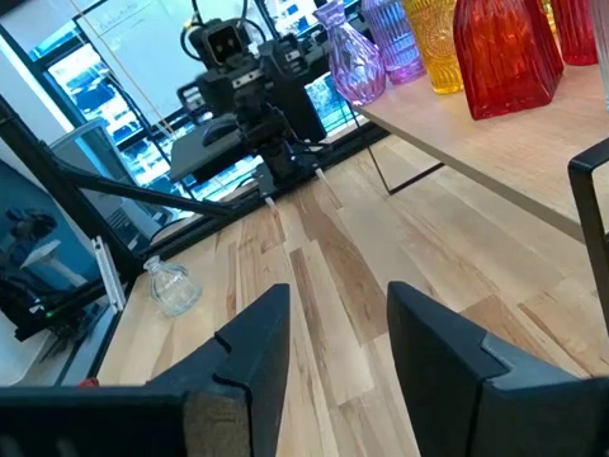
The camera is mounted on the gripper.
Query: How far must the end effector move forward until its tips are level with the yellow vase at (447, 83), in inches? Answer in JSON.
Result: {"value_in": 11.4}
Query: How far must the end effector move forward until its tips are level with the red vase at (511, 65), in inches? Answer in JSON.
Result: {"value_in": 7.4}
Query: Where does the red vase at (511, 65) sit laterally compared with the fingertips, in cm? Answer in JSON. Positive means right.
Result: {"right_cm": 12.5}
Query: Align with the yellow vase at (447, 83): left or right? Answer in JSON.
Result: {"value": "right"}
